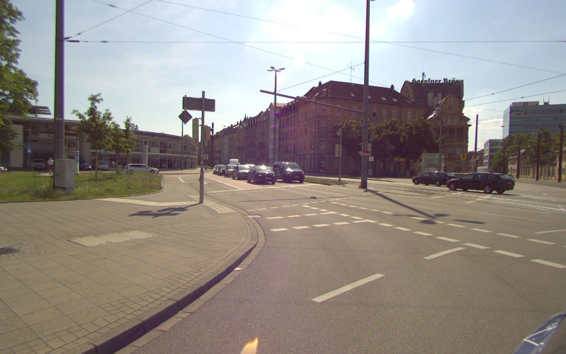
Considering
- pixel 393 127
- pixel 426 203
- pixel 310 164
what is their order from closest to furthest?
pixel 426 203, pixel 393 127, pixel 310 164

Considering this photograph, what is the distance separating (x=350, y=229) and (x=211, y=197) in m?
9.90

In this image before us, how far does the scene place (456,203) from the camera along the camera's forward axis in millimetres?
14536

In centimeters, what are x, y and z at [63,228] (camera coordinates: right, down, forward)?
(-488, 110, 722)

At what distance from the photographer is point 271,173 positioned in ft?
90.1

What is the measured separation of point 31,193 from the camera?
1196 centimetres

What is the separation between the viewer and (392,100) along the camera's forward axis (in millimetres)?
74872

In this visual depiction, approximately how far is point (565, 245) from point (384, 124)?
2273 inches

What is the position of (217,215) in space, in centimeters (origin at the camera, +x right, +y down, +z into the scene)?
(-203, 116, 1029)

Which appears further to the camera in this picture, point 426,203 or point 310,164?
point 310,164

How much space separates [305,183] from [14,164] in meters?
46.0

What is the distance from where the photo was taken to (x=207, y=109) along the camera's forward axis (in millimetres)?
13946

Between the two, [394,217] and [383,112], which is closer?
[394,217]

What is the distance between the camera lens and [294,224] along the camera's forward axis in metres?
9.02

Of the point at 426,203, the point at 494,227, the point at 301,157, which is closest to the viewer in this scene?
the point at 494,227

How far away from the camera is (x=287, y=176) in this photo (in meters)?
29.8

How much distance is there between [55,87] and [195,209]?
8370 millimetres

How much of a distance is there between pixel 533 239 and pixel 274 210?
737 centimetres

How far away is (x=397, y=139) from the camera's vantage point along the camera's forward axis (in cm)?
7542

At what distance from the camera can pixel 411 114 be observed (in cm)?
7687

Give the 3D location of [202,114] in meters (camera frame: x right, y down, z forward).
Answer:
(-3.33, -2.49, 13.65)

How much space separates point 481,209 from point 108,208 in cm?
1347

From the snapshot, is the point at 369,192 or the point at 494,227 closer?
the point at 494,227
